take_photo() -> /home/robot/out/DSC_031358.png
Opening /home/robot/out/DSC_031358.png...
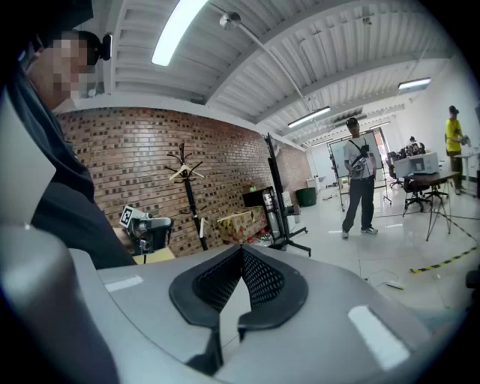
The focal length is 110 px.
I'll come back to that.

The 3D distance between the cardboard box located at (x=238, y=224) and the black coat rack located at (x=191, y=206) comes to 1.9 ft.
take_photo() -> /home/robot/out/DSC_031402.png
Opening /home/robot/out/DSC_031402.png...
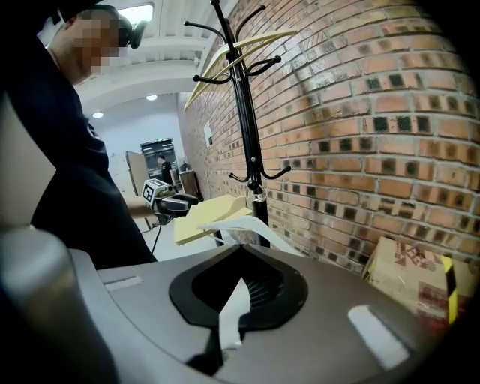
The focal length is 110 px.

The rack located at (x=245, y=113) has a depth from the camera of 1.0 ft.
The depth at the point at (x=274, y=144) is 1.8 ft.
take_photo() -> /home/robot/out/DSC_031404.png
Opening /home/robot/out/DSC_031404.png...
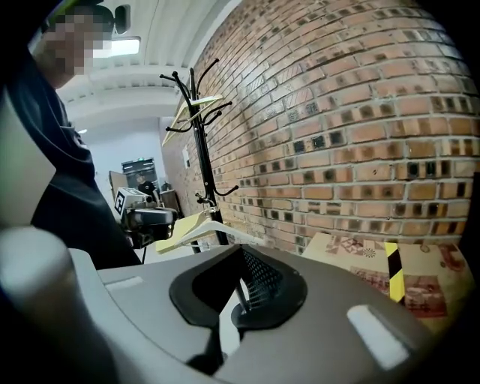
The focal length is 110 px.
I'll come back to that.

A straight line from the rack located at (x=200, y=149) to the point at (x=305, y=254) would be 1.9 ft long.
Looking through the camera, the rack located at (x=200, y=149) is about 1.6 ft away.
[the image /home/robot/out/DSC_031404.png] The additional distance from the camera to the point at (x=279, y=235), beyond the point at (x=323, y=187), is 0.7 ft.
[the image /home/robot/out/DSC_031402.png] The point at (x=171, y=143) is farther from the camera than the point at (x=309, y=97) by 14.5 ft.
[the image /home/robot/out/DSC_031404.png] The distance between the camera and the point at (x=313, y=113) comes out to 1.0 ft.
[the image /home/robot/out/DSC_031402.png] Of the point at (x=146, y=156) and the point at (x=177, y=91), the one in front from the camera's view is the point at (x=177, y=91).
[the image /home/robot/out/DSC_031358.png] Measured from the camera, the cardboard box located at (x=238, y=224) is 4.3 ft away.
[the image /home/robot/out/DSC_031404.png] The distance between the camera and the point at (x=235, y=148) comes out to 2.2 ft.
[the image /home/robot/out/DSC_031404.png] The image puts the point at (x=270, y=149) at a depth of 1.6 ft.
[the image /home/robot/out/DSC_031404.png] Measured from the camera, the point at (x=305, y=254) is 1.0 ft away.
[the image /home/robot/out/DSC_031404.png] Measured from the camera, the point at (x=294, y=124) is 1.3 ft away.
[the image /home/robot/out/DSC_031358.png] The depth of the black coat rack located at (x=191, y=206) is 3.6 ft.
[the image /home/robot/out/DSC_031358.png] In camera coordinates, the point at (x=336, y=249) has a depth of 3.9 ft.
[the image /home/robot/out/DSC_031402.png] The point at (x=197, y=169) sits 9.3 ft from the camera.
